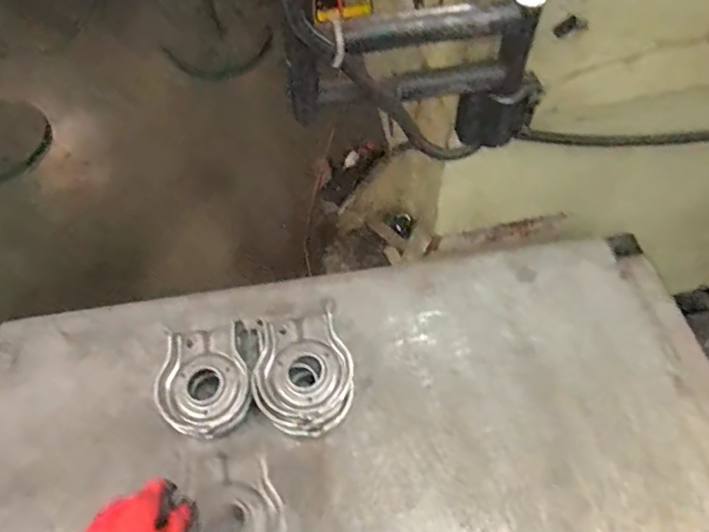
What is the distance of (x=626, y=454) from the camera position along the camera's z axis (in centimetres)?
59.0

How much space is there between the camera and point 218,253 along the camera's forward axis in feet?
6.535

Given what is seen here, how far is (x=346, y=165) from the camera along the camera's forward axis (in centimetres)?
177.7

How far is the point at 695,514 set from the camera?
0.554m

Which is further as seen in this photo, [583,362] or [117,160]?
[117,160]

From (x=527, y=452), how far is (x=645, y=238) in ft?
1.445

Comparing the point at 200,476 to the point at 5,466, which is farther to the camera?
the point at 5,466

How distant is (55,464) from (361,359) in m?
0.365

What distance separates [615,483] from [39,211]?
2045 mm

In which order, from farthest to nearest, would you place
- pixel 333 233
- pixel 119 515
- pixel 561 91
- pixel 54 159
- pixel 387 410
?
pixel 54 159 → pixel 333 233 → pixel 387 410 → pixel 561 91 → pixel 119 515

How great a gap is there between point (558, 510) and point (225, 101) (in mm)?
1879

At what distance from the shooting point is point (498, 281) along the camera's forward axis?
0.705m

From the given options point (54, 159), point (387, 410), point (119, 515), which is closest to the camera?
point (119, 515)

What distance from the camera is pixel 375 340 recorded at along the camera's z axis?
2.191ft

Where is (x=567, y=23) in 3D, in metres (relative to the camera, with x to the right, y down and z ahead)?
(0.189, -0.216, 0.497)

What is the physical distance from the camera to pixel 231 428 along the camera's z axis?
0.600m

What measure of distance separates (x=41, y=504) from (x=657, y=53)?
0.781m

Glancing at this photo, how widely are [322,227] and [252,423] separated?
91.7 cm

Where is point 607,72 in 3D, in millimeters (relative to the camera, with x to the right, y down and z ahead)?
(250, -192, 556)

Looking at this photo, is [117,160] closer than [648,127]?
No

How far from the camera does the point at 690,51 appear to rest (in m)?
0.552

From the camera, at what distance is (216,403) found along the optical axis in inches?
23.80

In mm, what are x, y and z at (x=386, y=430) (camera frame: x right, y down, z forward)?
(35, 184, 614)
